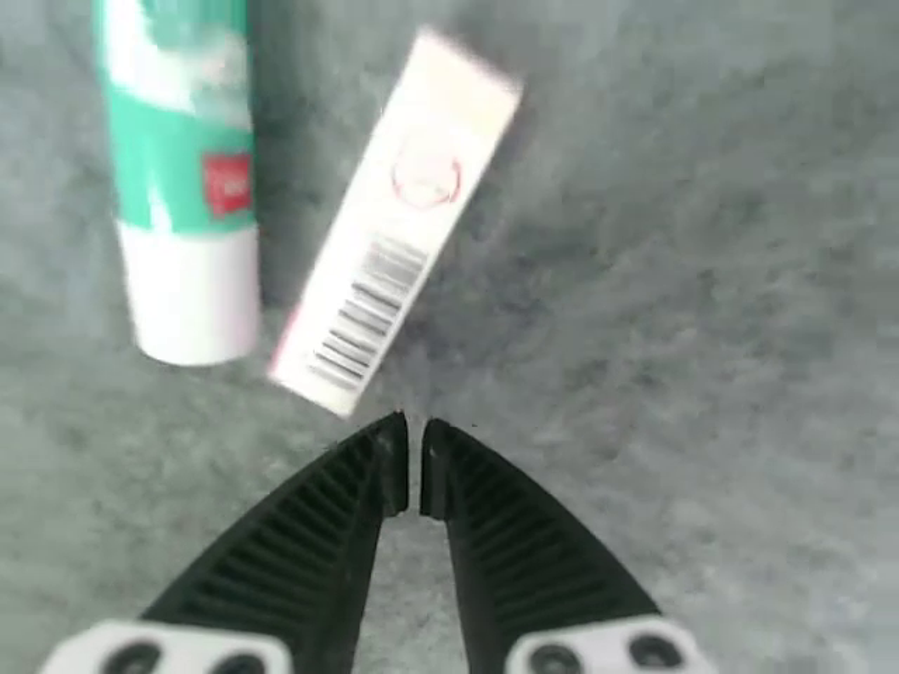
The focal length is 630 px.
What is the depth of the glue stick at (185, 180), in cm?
9.7
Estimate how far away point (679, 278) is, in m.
0.12
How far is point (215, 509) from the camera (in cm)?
14.1
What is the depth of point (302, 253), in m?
0.12
